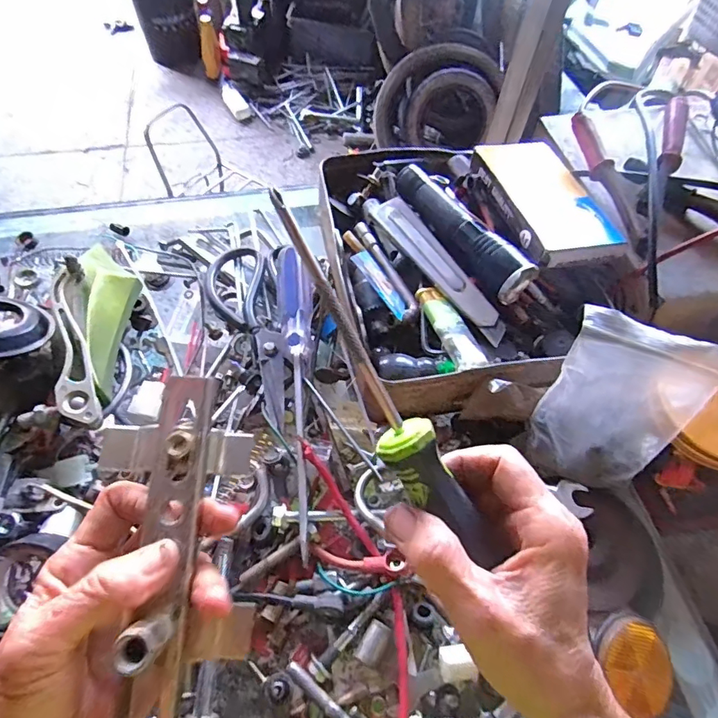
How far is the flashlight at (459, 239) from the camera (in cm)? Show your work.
Opposite edges: (395, 176), (523, 291)
Actual size ~ 13.7 cm
Apparent size = sqrt((523 - 395)**2 + (291 - 176)**2) = 172 px
Focal length ~ 480 px
Depth = focal length * actual size / apparent size = 480 * 13.7 / 172 = 38.2 cm
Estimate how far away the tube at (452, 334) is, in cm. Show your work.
Opposite edges: (424, 288), (474, 368)
Actual size ~ 7.0 cm
Apparent size = sqrt((474 - 424)**2 + (368 - 288)**2) = 94 px
Depth = focal length * actual size / apparent size = 480 * 7.0 / 94 = 35.7 cm
